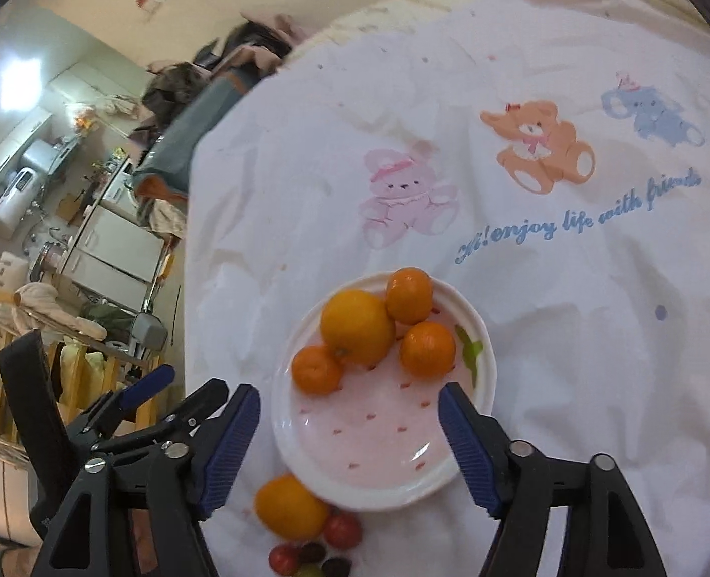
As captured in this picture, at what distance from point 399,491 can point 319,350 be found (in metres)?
0.14

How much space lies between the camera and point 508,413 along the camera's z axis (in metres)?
0.17

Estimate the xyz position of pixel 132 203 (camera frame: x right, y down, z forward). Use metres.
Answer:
(-1.916, -0.771, 2.097)

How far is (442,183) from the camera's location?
0.30m

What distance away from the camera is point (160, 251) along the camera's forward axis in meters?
2.33

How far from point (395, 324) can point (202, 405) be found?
15.5 centimetres

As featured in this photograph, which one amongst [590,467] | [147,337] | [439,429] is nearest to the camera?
[590,467]

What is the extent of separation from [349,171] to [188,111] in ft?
1.50

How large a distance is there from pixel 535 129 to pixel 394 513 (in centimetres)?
37.3

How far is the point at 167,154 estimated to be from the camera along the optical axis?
443 millimetres

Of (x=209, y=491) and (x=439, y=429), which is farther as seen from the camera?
(x=439, y=429)

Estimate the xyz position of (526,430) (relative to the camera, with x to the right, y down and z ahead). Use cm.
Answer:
(11.0, 8.8, 15.9)

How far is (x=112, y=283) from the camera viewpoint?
1854 millimetres

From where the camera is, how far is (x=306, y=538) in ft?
0.61

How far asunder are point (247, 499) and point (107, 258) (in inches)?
97.78

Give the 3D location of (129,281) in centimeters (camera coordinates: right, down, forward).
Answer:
(-180.0, -8.7, 199.9)

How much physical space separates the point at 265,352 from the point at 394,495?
0.653 ft

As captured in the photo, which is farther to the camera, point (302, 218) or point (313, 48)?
point (313, 48)

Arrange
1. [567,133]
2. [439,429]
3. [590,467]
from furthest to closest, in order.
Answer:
[567,133], [439,429], [590,467]

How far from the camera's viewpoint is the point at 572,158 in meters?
0.22

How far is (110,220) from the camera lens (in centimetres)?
192.2

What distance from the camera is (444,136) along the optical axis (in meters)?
0.32

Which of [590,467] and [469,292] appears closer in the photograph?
[590,467]
